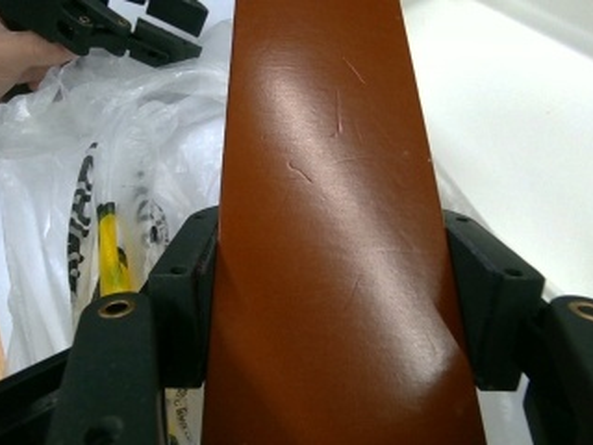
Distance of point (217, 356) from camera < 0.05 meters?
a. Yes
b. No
b.
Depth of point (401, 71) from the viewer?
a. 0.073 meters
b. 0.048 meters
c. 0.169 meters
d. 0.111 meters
d.
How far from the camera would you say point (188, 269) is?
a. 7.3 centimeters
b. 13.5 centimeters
a.
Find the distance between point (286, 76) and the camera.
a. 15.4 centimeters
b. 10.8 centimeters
b.
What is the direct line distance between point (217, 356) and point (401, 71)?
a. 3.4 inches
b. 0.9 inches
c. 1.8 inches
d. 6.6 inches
a.
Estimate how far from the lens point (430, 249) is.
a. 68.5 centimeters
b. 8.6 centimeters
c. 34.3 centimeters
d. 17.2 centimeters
b.
